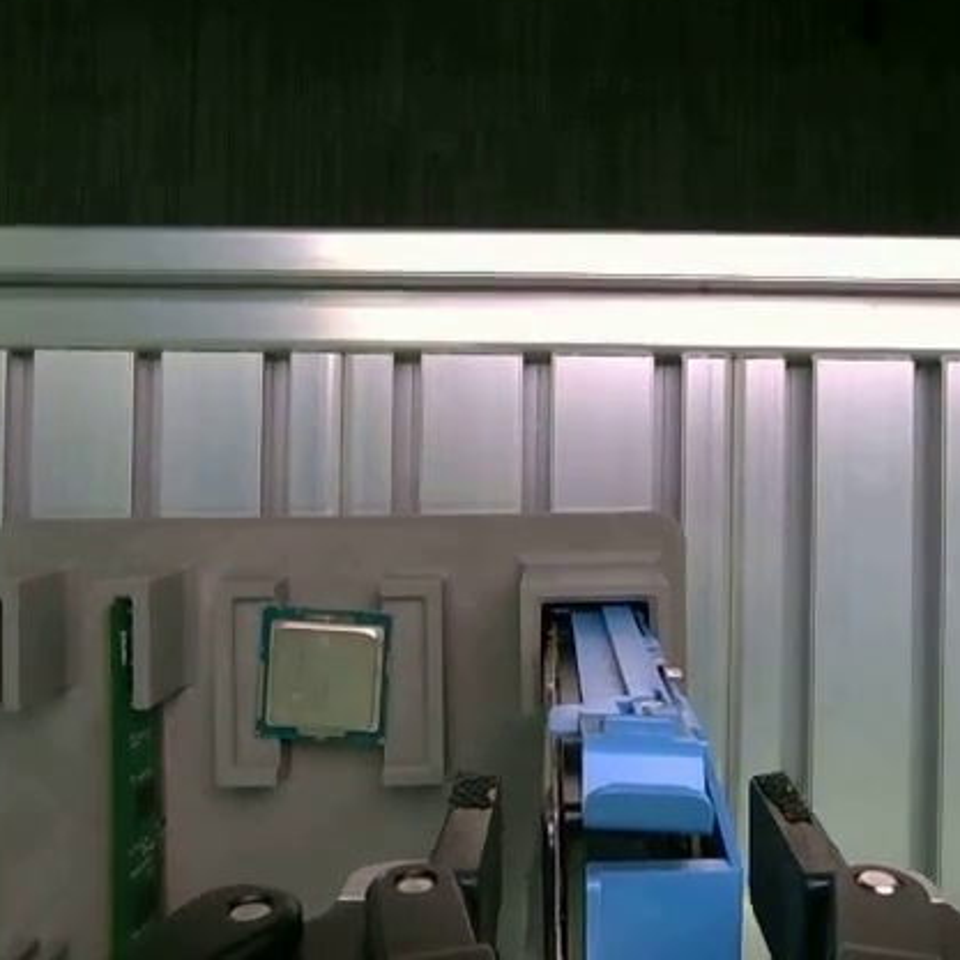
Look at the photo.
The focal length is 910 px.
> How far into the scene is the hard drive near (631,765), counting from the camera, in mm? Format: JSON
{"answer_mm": 114}
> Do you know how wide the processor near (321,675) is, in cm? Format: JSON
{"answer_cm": 3.7}
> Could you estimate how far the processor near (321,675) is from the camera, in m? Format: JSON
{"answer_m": 0.253}
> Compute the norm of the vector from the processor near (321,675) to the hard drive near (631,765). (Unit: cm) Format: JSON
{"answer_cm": 16.1}
